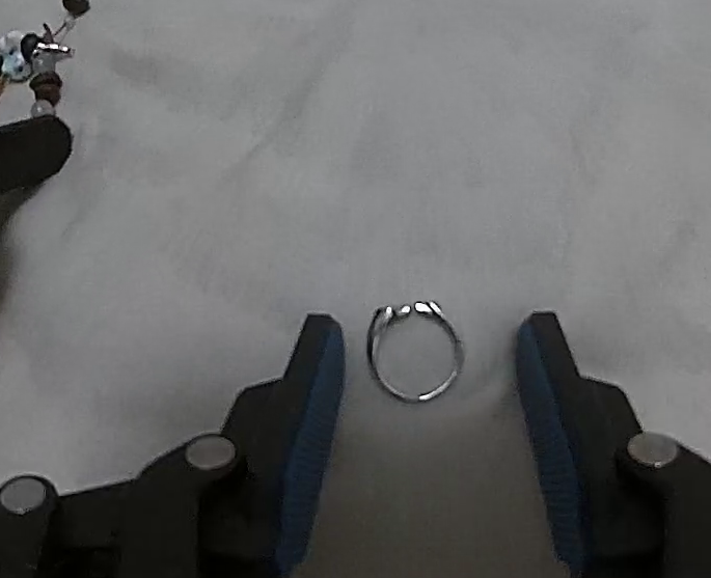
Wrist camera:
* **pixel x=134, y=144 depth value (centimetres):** 16.3
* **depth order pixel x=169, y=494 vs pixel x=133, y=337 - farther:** pixel x=133, y=337
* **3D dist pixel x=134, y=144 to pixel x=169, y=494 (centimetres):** 11.3
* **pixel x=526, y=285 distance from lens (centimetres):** 12.4
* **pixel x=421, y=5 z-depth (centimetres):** 16.1
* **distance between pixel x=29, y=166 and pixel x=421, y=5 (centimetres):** 11.8
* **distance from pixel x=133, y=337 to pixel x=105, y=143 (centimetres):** 6.0
